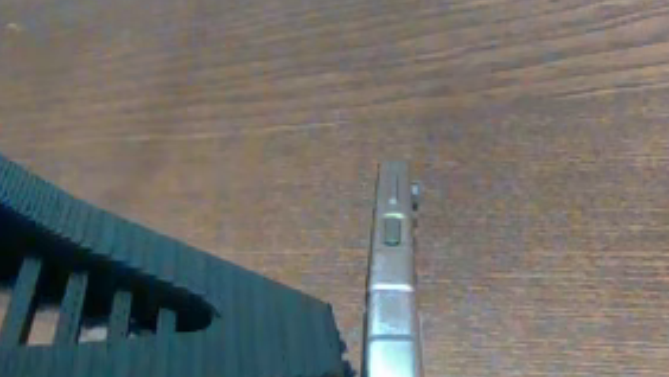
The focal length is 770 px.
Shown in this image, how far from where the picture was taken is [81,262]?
3.50 inches

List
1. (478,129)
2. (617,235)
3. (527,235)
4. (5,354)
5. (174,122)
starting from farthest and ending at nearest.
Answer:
1. (174,122)
2. (478,129)
3. (527,235)
4. (617,235)
5. (5,354)

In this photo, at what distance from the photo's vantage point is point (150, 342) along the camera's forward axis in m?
0.08

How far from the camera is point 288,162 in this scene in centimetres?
33.8

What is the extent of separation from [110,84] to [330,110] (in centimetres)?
16.3

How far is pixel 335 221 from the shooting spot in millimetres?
314

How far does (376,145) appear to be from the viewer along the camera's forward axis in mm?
309

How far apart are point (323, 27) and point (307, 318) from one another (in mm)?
265

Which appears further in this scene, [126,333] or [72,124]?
[72,124]

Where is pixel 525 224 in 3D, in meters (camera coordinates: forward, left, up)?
(0.260, -0.066, -0.012)

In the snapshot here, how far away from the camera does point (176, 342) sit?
0.08 meters

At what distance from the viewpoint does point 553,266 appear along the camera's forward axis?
0.819 ft

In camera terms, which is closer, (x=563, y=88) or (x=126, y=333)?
(x=126, y=333)

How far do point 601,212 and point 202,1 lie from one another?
0.24 meters

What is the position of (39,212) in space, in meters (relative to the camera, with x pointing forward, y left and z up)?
(0.090, 0.033, -0.003)

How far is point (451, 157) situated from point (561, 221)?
51mm

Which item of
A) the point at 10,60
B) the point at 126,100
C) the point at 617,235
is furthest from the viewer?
the point at 10,60

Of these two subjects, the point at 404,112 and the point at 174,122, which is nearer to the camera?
the point at 404,112

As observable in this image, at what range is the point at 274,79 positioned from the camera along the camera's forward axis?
35.5 cm

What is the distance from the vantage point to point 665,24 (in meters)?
0.24

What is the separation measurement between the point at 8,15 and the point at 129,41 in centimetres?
14.2

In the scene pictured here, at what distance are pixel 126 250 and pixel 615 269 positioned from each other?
185 mm

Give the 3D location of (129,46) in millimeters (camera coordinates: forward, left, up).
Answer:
(434, 109, 76)
